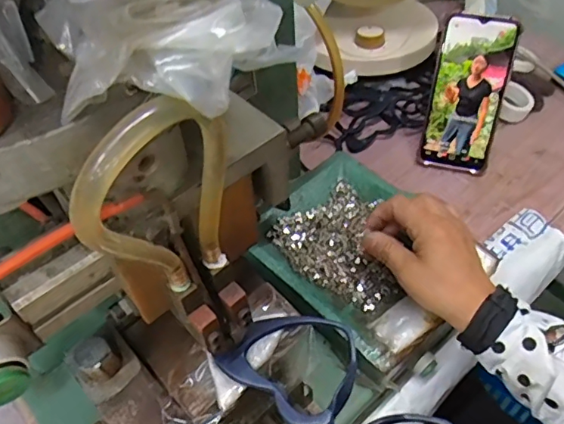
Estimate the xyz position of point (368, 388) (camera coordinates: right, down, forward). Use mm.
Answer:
(68, 137, 402)

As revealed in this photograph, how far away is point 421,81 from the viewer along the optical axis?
2.252 feet

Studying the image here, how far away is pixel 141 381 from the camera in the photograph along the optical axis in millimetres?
271

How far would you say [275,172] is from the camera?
245mm

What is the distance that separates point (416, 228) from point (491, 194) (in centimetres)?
23.5

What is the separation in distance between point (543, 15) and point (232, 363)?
1013mm

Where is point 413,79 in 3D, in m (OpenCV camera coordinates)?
(0.175, -0.175, 0.687)

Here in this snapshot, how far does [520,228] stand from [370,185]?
0.175 metres

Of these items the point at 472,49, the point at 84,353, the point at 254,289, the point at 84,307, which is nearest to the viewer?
the point at 84,307

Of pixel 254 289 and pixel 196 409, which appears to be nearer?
pixel 196 409

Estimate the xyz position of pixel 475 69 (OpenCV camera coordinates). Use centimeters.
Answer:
(20.8, -15.3, 55.6)

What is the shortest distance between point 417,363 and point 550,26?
85.7 centimetres

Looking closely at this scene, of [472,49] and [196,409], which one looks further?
[472,49]

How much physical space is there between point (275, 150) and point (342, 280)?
0.235 meters

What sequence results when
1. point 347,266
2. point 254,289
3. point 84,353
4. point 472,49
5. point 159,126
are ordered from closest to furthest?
1. point 159,126
2. point 84,353
3. point 254,289
4. point 347,266
5. point 472,49

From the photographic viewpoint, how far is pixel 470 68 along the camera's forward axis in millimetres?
557

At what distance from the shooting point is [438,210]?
425 mm

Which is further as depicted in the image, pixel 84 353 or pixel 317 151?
pixel 317 151

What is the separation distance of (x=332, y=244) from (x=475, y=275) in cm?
13.6

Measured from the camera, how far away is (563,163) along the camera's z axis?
0.619 meters

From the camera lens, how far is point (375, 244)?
42.0cm

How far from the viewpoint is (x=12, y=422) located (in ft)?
1.463

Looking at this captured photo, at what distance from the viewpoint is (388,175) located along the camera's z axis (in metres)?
0.622
